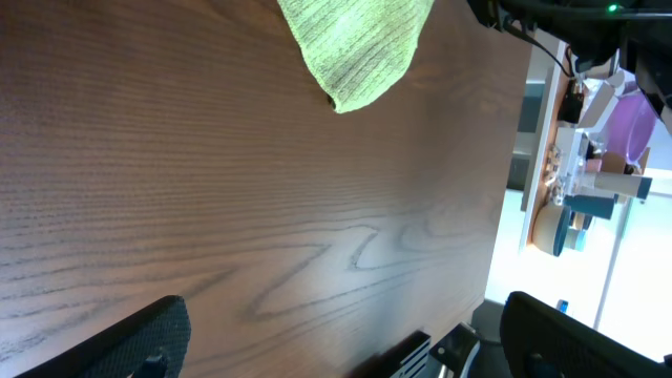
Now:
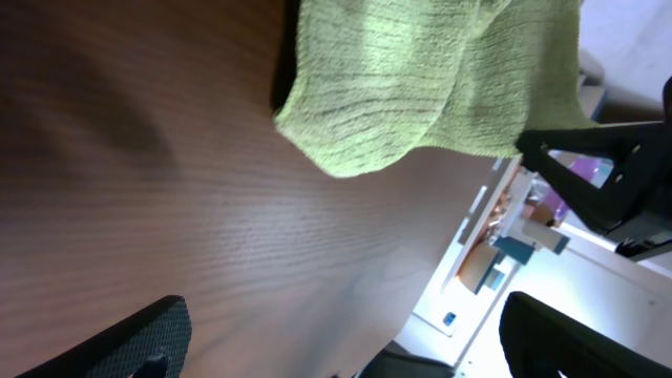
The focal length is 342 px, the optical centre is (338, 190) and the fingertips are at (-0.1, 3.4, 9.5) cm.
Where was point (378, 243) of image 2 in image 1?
[414, 193]
